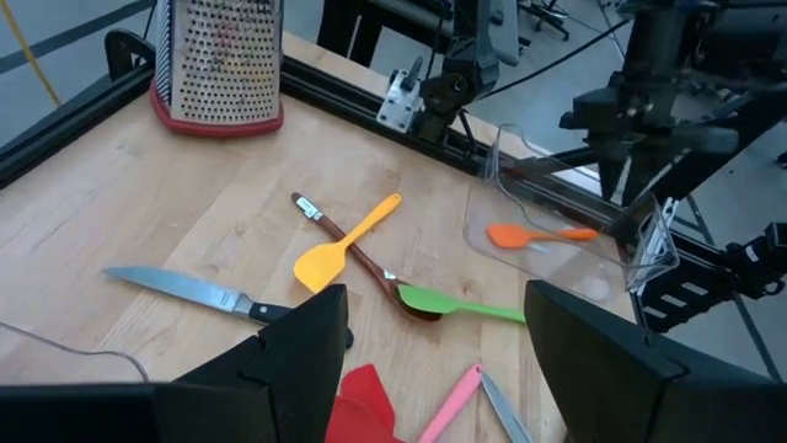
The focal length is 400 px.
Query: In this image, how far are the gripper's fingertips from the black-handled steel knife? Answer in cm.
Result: 30.1 centimeters.
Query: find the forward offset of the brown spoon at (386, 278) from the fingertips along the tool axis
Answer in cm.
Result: 29.8 centimeters.
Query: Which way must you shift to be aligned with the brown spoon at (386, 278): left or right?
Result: For the brown spoon at (386, 278), it's left.
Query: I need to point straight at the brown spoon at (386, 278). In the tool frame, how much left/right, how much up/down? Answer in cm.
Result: The gripper should go 2.2 centimeters left and 15.0 centimeters down.
